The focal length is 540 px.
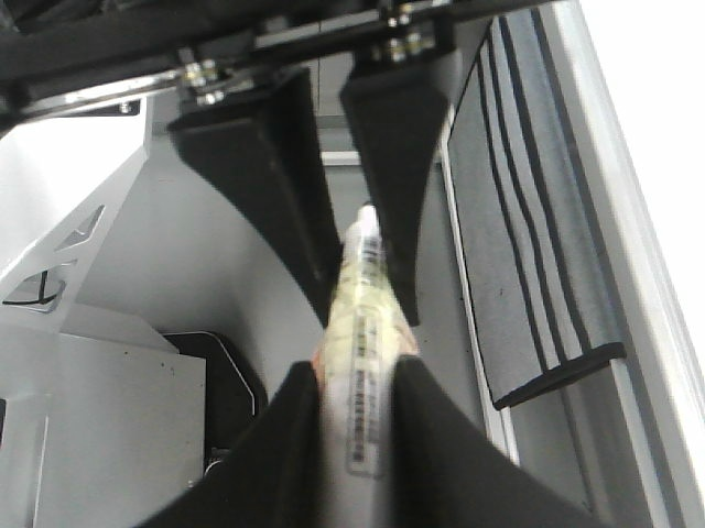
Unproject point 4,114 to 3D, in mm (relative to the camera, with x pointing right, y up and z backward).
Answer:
(-78, 30, -120)

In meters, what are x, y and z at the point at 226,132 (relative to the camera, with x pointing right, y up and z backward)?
(-0.025, 0.023, -0.105)

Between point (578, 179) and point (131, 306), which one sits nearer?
point (578, 179)

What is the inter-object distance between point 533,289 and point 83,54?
0.46m

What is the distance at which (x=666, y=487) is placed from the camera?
356 millimetres

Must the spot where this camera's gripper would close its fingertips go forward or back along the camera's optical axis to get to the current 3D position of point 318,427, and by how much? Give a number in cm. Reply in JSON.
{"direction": "back", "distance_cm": 2.1}

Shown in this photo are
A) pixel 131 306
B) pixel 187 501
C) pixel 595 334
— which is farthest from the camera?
pixel 131 306

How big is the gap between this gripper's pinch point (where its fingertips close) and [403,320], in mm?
21

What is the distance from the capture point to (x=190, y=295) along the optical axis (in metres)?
1.15

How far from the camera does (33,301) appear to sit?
19.28 inches

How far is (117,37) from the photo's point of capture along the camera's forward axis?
0.11 metres

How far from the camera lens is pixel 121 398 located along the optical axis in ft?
2.07

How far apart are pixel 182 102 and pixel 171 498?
72.5 centimetres

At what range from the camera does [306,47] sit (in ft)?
0.34

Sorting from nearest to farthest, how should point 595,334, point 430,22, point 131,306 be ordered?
point 430,22
point 595,334
point 131,306

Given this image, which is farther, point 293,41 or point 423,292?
point 423,292

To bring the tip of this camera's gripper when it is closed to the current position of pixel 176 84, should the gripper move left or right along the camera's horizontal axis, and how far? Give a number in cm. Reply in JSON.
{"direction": "left", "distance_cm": 3.7}

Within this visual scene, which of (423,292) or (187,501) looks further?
(423,292)

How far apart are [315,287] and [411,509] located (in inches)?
2.35

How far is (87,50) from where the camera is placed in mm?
110

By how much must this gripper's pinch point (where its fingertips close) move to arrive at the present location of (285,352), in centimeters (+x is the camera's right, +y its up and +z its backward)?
(-14.7, -17.4, -99.1)

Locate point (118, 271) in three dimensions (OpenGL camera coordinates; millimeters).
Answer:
(-510, -40, -1160)

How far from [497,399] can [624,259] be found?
35.2 centimetres

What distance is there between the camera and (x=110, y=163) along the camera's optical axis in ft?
1.40

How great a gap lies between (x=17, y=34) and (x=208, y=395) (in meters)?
0.87

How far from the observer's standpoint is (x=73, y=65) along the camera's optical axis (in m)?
0.11

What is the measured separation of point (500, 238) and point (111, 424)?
47.6 centimetres
